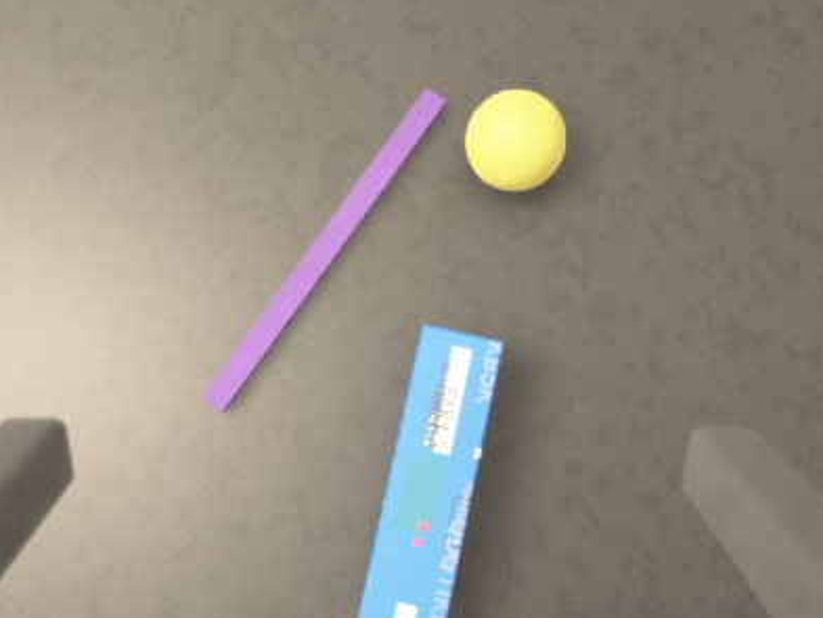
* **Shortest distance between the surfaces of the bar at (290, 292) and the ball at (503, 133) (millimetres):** 20
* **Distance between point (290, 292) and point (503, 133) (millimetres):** 114
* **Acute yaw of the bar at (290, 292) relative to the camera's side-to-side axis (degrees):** 55
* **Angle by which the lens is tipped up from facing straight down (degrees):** 8
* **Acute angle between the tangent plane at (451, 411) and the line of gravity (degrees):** 90
